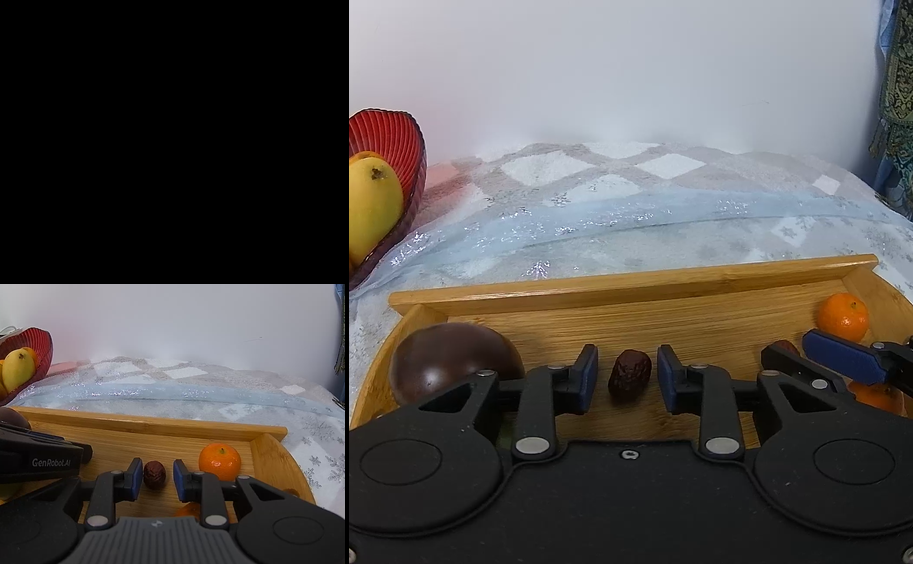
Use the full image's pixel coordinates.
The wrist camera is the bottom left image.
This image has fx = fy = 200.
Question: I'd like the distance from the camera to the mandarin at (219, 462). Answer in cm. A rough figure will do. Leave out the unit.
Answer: 16

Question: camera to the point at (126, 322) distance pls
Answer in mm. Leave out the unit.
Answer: 466

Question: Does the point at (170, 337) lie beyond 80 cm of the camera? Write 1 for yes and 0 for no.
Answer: 0

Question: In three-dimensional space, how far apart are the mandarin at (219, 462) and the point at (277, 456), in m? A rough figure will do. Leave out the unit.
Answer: 0.06

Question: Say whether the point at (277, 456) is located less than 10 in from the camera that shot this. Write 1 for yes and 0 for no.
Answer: 1

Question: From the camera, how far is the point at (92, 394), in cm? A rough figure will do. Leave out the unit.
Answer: 31

